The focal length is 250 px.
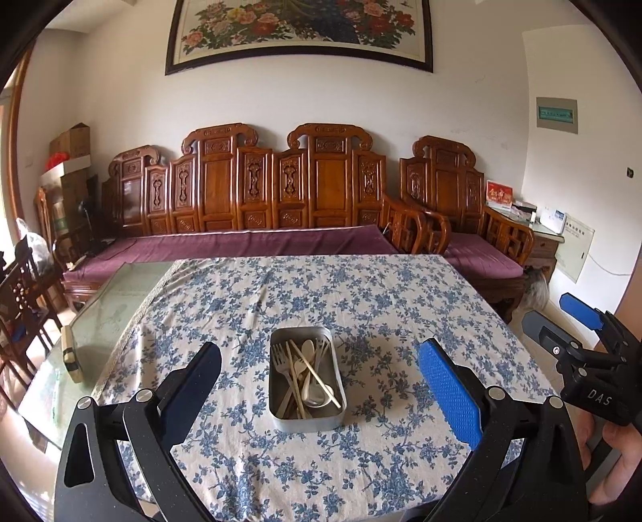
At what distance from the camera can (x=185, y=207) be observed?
139.9cm

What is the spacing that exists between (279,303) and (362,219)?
1023 millimetres

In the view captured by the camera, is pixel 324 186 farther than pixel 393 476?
Yes

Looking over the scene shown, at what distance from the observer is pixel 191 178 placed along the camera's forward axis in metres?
1.35

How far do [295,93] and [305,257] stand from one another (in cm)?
110.9

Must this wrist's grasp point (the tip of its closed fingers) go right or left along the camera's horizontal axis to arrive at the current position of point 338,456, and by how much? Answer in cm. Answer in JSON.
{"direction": "right", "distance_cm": 2.8}

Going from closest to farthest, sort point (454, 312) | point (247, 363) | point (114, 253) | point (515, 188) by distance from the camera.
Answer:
point (247, 363), point (454, 312), point (114, 253), point (515, 188)

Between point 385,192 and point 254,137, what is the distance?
0.88m

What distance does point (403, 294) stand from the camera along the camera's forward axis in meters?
0.71

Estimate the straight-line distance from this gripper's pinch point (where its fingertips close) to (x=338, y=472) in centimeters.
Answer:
30.9

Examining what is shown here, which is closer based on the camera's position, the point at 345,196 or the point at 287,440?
the point at 287,440

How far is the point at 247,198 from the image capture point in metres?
1.42

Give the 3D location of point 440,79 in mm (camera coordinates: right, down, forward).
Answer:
(843, -1364, 1179)

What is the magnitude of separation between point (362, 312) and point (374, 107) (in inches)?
53.46

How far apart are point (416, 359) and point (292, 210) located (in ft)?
3.92

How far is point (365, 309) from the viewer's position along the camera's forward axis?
64.3 centimetres

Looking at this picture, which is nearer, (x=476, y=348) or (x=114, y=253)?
(x=476, y=348)

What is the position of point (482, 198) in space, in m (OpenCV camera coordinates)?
(1.206, -0.554, 1.493)

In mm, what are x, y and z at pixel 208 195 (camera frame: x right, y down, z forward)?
(-708, -491, 1398)

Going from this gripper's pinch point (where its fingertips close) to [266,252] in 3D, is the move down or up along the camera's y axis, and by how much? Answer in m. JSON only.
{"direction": "up", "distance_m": 0.134}

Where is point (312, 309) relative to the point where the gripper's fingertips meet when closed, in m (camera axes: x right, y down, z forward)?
(-0.021, 0.059, 0.508)

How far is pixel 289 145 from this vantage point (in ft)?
4.43

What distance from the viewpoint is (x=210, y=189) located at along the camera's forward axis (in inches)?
54.63

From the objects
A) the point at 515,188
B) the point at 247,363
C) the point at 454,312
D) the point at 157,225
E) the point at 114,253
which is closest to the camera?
the point at 247,363

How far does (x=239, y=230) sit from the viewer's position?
144.5 cm

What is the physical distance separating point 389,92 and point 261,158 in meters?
0.94

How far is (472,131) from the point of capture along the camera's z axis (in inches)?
53.24
